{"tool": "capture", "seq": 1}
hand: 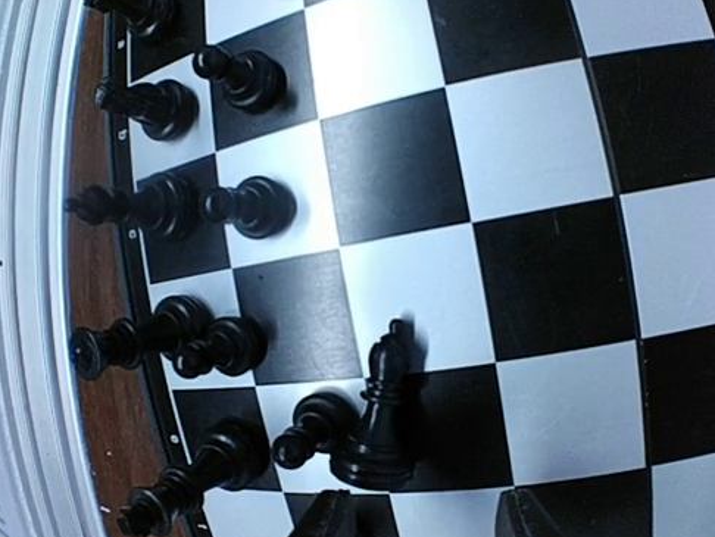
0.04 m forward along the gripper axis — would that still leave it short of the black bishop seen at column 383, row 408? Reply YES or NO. NO
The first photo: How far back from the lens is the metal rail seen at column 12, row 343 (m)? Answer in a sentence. The distance between the lens and the metal rail seen at column 12, row 343 is 0.177 m.
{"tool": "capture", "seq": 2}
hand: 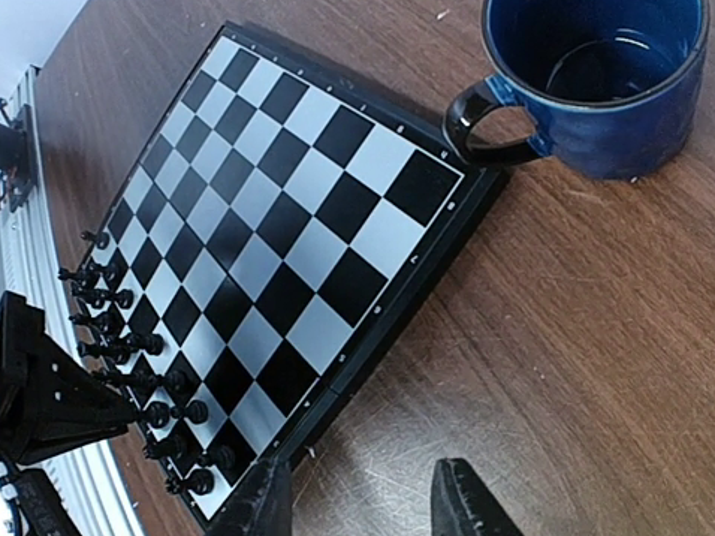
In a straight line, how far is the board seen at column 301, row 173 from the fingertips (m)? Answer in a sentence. Measured from the fingertips, the board seen at column 301, row 173 is 0.228 m away.
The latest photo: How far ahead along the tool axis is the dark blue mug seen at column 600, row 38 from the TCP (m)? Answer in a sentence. Projected onto the approach axis, the distance from the fingertips to the dark blue mug seen at column 600, row 38 comes to 0.181 m.
